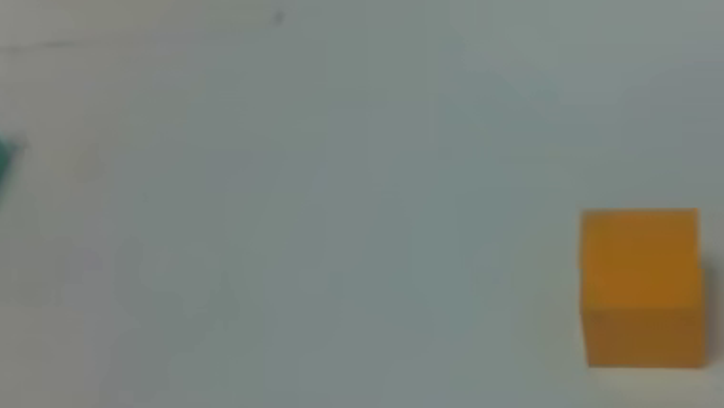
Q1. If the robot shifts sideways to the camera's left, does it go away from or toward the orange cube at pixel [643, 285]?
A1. away from

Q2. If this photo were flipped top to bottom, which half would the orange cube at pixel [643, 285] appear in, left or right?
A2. right

